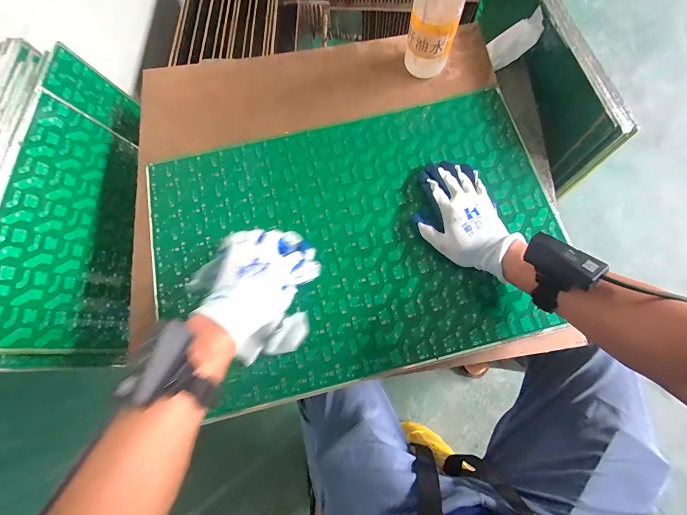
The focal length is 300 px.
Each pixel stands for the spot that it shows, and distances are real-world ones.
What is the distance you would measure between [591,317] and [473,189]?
21.8 centimetres

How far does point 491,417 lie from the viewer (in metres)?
0.864

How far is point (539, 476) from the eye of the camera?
16.54 inches

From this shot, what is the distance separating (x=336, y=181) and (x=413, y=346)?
27.6cm

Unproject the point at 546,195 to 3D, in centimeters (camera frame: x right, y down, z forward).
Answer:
(32.3, -9.8, 48.0)

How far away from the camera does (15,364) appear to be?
43.5cm

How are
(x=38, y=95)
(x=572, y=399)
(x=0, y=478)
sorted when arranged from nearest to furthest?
(x=572, y=399), (x=38, y=95), (x=0, y=478)

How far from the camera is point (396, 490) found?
0.417 metres

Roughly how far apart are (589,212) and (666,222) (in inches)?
9.92

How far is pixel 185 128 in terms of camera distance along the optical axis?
1.759 ft

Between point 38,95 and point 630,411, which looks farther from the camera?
point 38,95

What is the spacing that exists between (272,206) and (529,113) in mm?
473

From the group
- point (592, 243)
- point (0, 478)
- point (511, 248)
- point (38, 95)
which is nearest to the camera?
point (511, 248)

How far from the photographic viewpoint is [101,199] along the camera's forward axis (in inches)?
21.84

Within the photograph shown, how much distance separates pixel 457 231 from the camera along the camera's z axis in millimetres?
413

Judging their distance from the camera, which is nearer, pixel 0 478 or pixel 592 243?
pixel 0 478

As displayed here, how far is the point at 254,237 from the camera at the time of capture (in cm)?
39.9

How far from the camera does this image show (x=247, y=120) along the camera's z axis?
56.4 cm

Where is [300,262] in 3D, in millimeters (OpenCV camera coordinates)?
(-60, 7, 421)

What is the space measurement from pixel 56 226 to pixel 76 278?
0.290ft

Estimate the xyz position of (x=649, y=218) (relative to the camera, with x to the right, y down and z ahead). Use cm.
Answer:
(122.6, -15.5, 121.0)

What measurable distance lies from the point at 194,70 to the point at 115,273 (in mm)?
399

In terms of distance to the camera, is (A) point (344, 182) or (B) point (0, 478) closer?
(A) point (344, 182)
